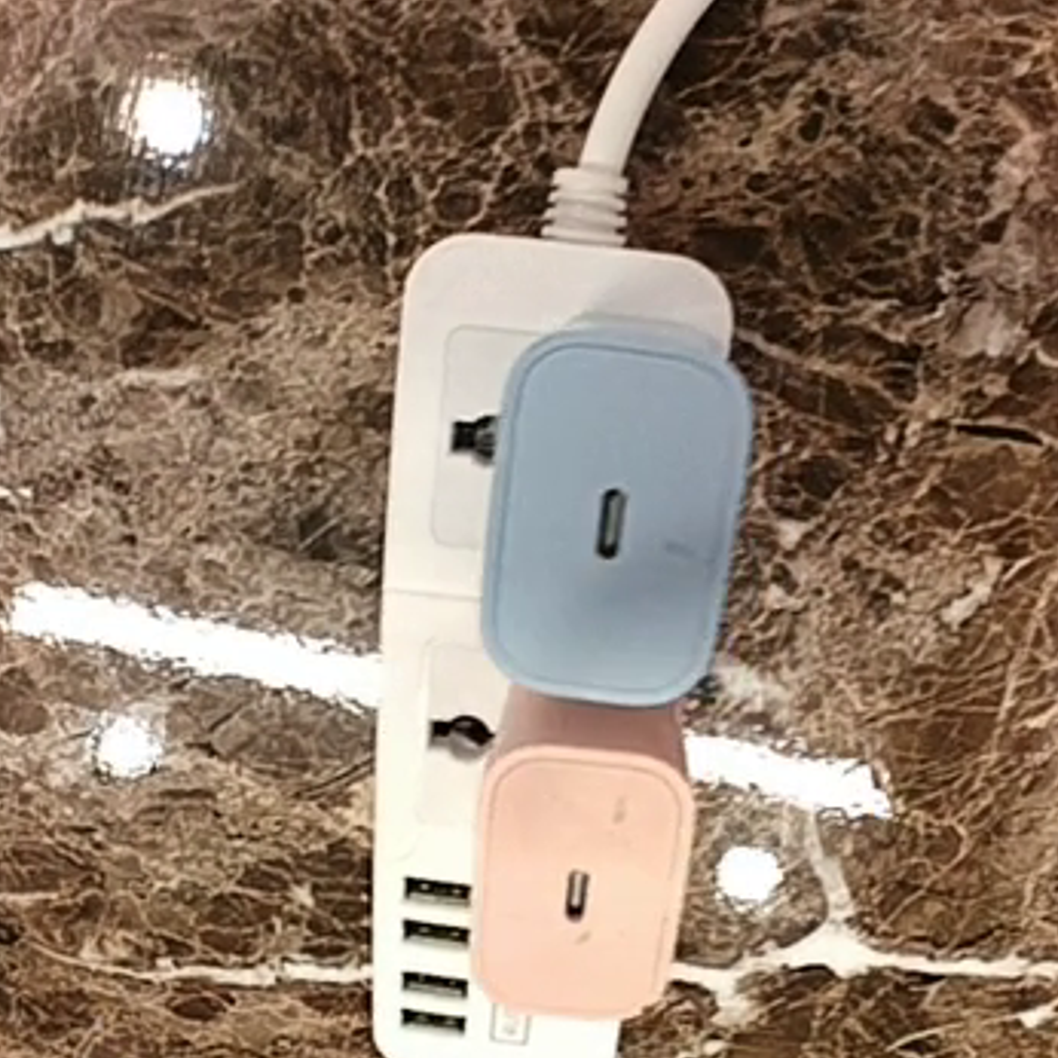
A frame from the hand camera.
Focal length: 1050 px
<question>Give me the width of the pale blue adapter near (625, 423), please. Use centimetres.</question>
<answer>2.7 centimetres</answer>
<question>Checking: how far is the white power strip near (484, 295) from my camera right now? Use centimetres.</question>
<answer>14.4 centimetres</answer>
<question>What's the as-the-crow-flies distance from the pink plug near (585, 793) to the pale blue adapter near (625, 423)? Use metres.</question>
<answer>0.045 metres</answer>
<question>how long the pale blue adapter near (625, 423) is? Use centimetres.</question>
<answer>4.3 centimetres</answer>
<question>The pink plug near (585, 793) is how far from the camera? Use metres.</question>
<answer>0.128 metres</answer>
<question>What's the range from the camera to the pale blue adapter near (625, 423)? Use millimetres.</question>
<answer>110 millimetres</answer>
